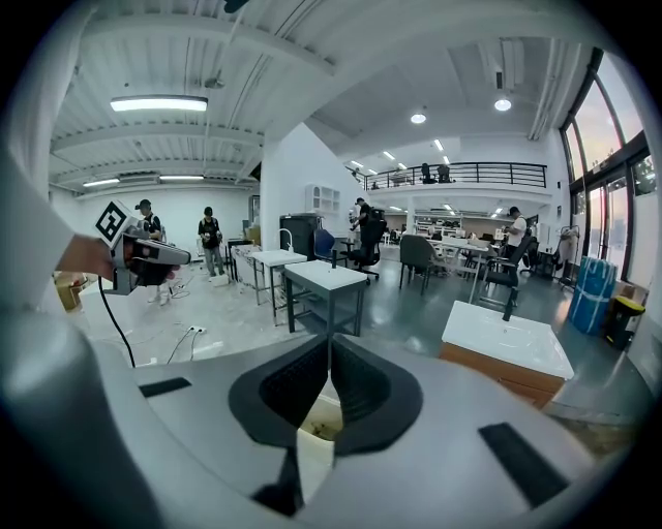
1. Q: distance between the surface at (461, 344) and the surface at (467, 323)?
around 16.8 cm
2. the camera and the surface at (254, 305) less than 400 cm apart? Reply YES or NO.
YES
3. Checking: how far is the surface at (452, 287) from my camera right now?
around 217.9 cm
